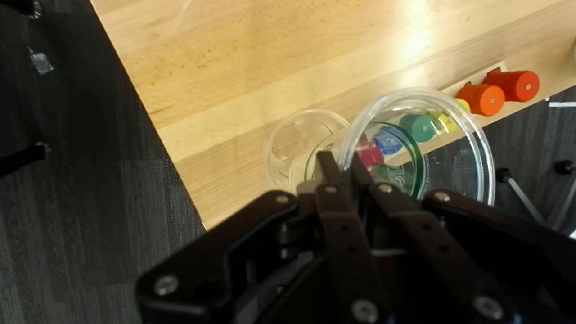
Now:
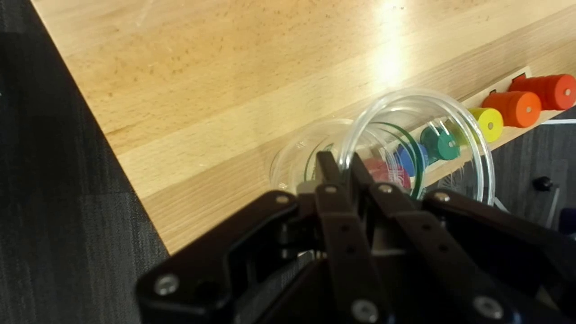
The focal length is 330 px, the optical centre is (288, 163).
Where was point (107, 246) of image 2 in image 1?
[143, 205]
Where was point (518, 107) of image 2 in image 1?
[482, 99]
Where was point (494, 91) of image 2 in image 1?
[469, 83]
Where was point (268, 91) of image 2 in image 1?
[272, 82]
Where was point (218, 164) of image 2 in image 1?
[232, 139]
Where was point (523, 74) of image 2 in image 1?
[498, 68]
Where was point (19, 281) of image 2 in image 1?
[71, 231]
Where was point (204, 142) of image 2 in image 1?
[221, 121]
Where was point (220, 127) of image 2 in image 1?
[234, 109]
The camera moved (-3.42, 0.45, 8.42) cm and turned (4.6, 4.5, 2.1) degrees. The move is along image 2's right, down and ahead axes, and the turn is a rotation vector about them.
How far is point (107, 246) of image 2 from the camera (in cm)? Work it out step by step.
In image 1: (143, 205)
Lens distortion: small
With the camera's turn undone = (143, 205) rotated by (-4.6, -4.5, -2.1) degrees = (111, 241)
Parallax in y = 241 - 246 = -5 px, too small to triangulate
Estimated depth ≈ 104.7 cm
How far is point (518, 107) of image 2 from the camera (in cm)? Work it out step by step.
In image 1: (482, 99)
Lens distortion: small
With the camera's turn undone = (482, 99) rotated by (-4.6, -4.5, -2.1) degrees = (445, 122)
Parallax in x = 445 - 518 = -73 px
Pixels from centre = 445 - 288 = 157 px
Depth = (focal length × move right - pixels from centre × move ahead) / parallax = (330 × (-3.42) - 157 × 8.42) / (-73) = (-1128.6 - 1321.94) / (-73) = -2450.54 / (-73) = 33.6 cm
